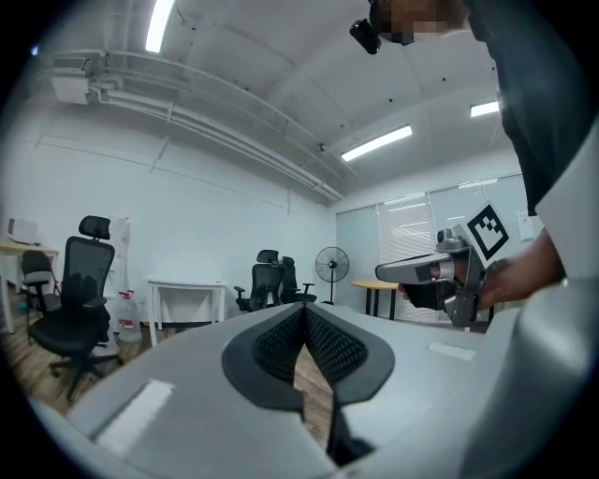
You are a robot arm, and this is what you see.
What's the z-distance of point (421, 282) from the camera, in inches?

5.7 inches.

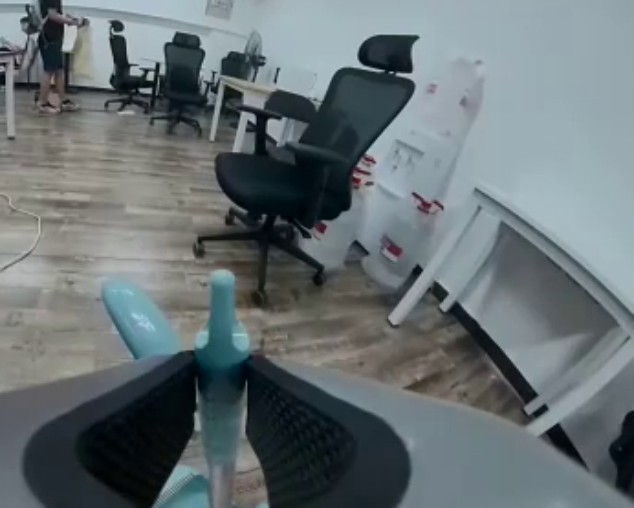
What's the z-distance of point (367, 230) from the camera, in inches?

73.3 inches.

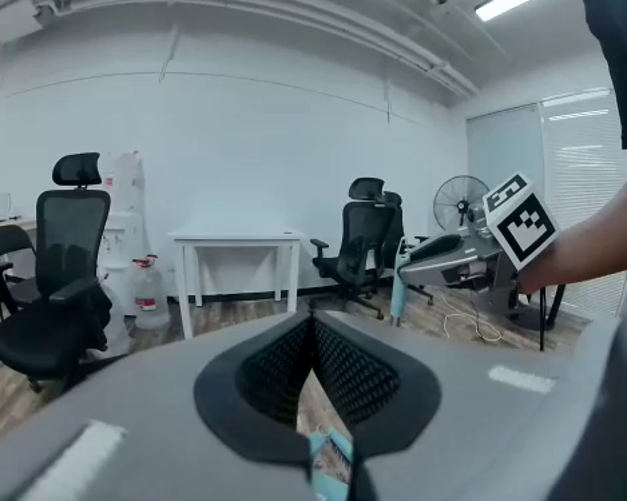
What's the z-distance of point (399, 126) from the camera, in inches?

79.3 inches.

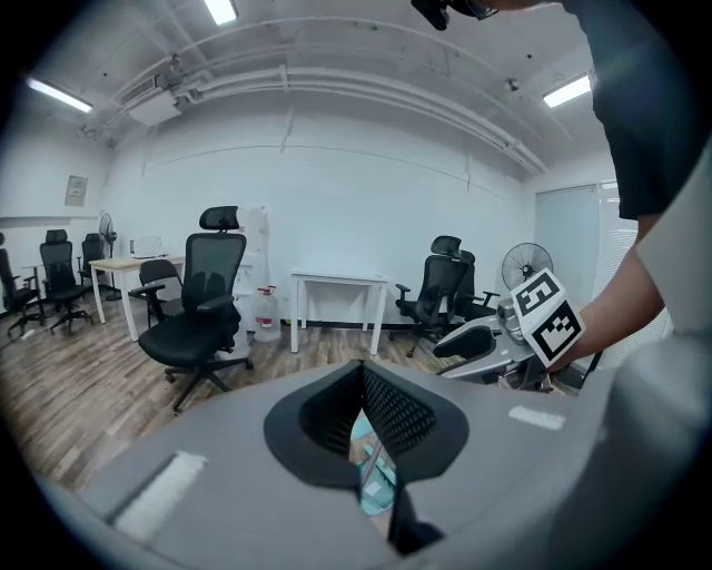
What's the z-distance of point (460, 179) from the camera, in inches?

70.9 inches.

